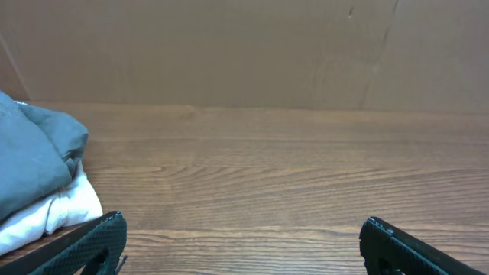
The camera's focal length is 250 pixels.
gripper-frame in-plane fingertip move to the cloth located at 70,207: 20 cm left; 12 cm down
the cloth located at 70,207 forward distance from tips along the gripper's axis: 14 cm
